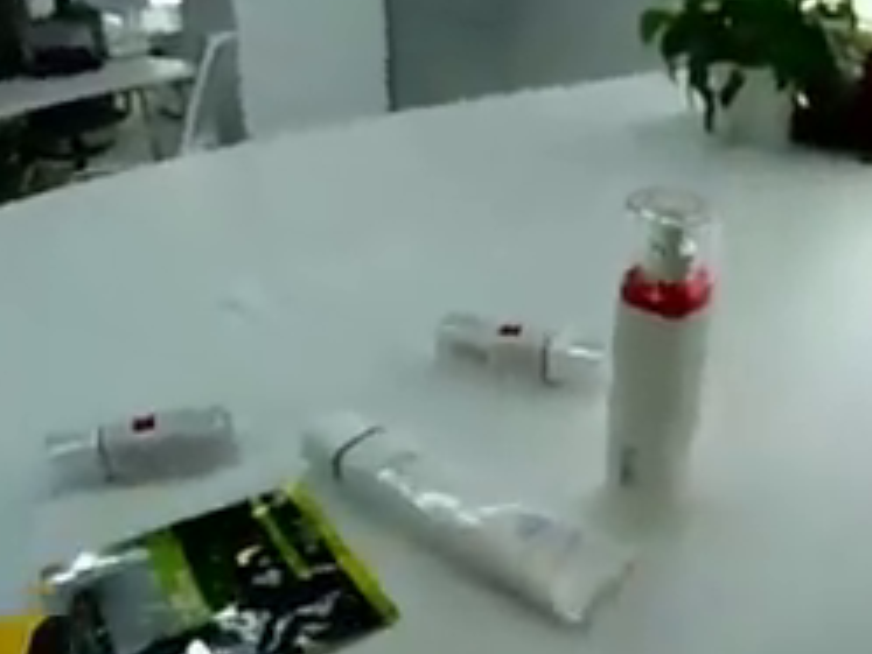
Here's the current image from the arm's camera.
[request] Give me the width of the white bottle at (667,299), please.
[reply] Approximately 44 millimeters.
[request] What is the distance between the camera and the small white tube at (548,561)?
[reply] Estimated at 333 millimeters.
[request] Distance of the white bottle at (667,299) relative to the small white tube at (548,561)?
[reply] 135 millimeters or so.
